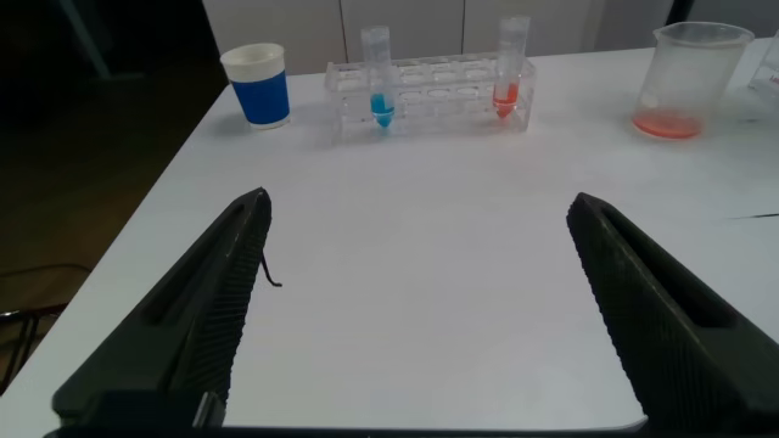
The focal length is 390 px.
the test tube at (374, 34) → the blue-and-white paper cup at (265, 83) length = 15 cm.
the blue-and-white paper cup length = 11 cm.
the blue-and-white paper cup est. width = 6 cm.
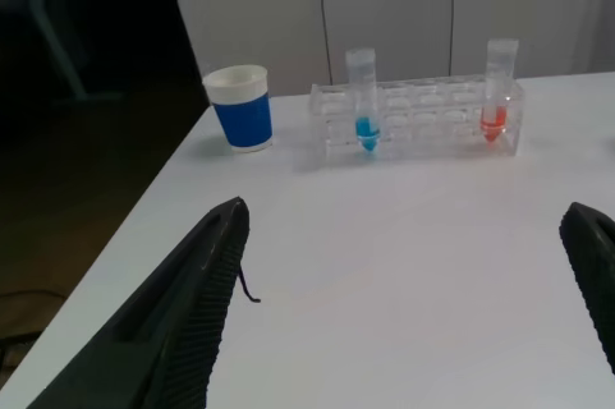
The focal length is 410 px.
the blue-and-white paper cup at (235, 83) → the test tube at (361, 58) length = 18 cm.
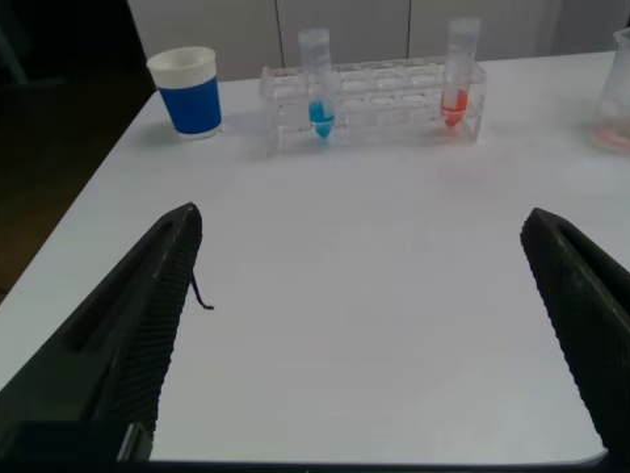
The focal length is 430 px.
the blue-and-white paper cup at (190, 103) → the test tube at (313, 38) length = 16 cm.
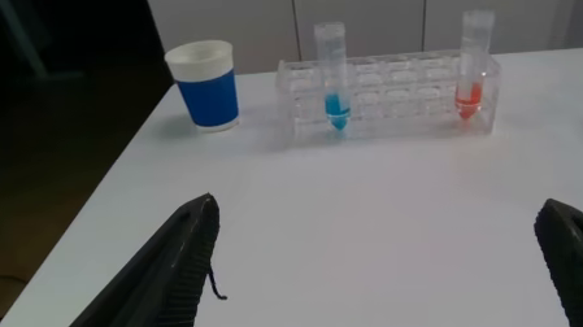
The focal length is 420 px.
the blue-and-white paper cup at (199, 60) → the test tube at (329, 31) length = 18 cm.
